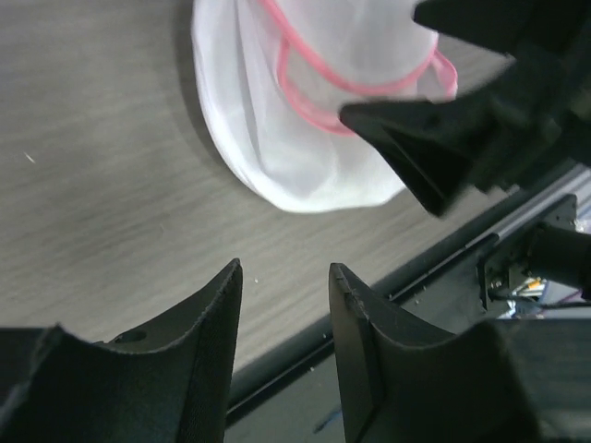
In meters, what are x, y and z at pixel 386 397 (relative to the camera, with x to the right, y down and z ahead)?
(0.016, 0.030, 0.062)

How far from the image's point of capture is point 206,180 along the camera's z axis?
0.705ft

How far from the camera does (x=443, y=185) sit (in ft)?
0.56

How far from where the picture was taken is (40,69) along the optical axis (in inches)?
6.41

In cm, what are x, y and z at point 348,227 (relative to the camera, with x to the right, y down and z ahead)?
(4.0, 0.3, 28.2)

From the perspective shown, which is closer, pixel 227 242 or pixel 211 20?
pixel 211 20

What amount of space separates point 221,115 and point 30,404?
186 mm

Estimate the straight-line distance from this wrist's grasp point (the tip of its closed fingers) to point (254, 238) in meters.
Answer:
0.10

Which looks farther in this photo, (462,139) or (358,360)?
(462,139)

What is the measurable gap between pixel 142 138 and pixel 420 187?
15.0 centimetres

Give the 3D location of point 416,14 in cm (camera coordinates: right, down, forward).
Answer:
(7.1, -12.4, 21.3)

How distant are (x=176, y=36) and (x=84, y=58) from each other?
0.154 ft

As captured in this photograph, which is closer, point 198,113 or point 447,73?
point 198,113

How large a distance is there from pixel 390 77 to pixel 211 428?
22.9 cm

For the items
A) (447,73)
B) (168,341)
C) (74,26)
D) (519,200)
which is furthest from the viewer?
(519,200)

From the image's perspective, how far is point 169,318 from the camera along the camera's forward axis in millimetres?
86

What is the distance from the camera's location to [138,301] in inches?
8.24

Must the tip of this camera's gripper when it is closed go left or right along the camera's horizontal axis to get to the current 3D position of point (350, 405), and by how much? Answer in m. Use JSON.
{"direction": "right", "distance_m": 0.017}

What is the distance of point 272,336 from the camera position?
26.6cm

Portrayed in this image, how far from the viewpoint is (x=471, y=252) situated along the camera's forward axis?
1.240 feet

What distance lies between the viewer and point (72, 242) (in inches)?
7.27

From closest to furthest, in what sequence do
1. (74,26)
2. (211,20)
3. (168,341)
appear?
(168,341)
(74,26)
(211,20)

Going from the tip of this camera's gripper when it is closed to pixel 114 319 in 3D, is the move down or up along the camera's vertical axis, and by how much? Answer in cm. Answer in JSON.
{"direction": "down", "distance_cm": 3.6}

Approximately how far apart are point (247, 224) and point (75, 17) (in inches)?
5.45

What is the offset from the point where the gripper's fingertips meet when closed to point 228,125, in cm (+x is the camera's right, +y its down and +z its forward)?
(-3.4, -7.3, 5.2)

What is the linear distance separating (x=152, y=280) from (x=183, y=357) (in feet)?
0.53

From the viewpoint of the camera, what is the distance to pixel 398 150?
18.9 cm
